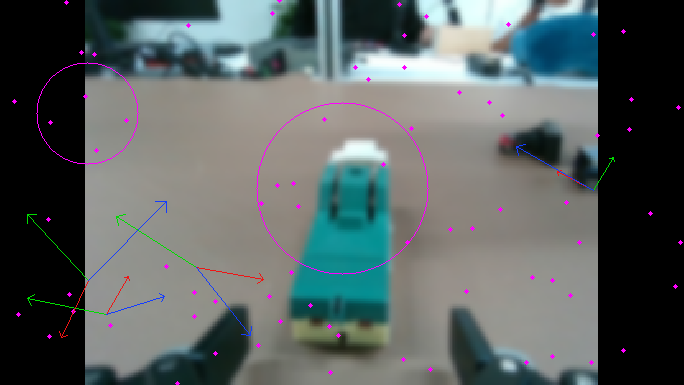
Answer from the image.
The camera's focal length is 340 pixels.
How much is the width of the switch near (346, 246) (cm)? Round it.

4

